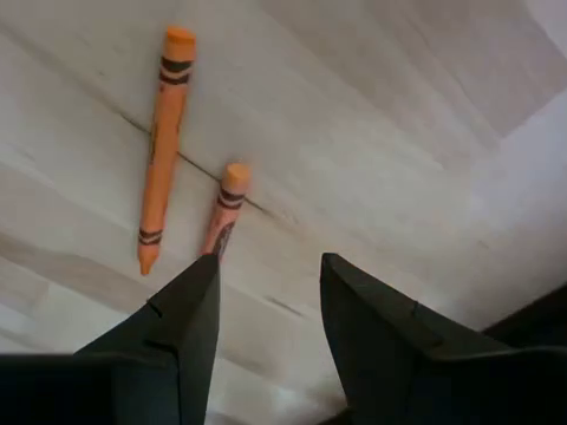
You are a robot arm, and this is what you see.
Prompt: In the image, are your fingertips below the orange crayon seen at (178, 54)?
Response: yes

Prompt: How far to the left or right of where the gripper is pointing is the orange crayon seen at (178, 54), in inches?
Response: 1.1 to the left

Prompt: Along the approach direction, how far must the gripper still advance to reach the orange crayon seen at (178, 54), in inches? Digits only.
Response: 0.6

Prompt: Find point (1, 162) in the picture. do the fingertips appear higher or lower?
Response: lower

